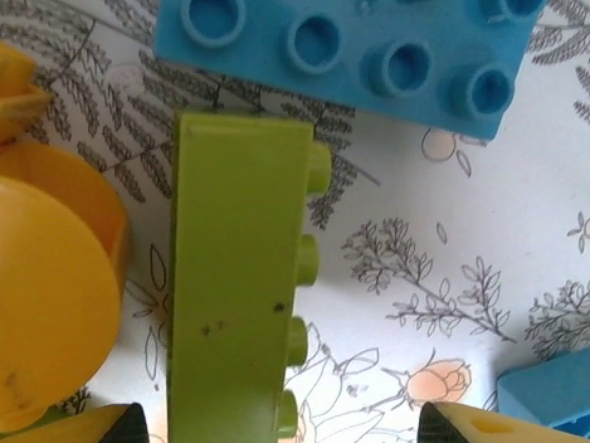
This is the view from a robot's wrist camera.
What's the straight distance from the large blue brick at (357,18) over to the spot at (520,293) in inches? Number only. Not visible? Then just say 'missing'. 3.4
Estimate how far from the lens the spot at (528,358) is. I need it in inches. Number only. 5.4
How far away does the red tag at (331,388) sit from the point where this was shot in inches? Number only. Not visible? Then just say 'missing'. missing
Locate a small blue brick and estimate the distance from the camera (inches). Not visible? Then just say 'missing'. (578,398), 4.7 in
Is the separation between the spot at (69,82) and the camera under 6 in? yes
